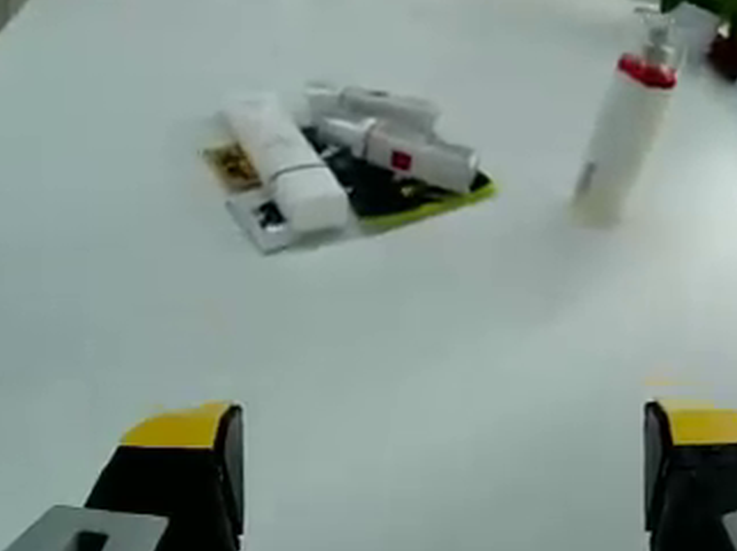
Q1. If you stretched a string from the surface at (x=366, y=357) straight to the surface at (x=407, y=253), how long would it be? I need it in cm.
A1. 8 cm

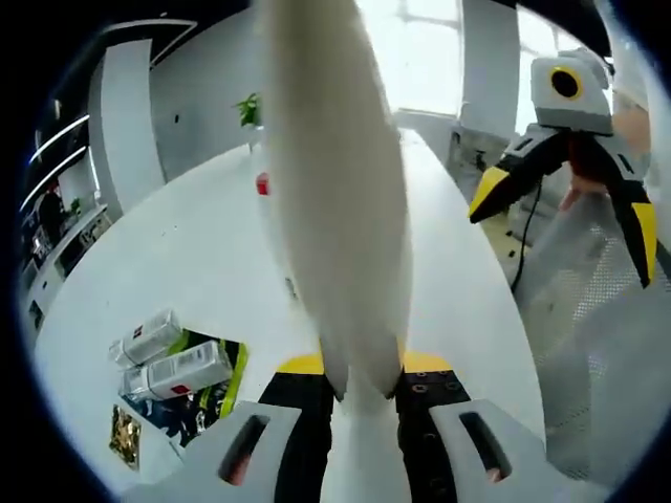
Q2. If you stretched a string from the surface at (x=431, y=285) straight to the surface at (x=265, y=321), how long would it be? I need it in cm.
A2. 18 cm

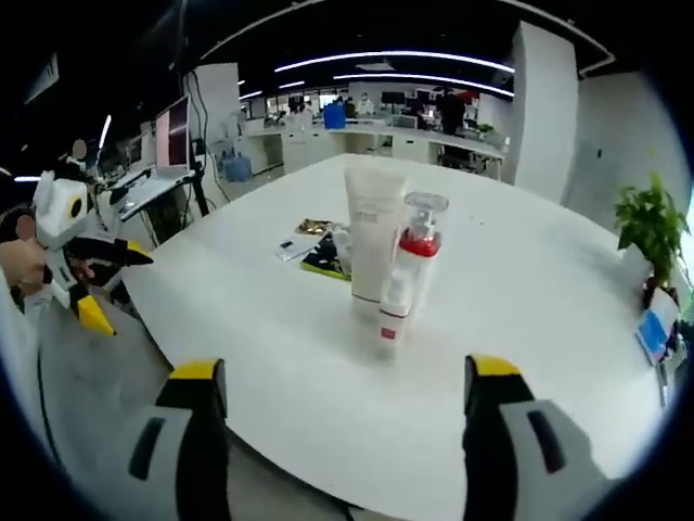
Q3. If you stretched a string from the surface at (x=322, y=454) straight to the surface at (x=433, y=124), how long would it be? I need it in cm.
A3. 445 cm

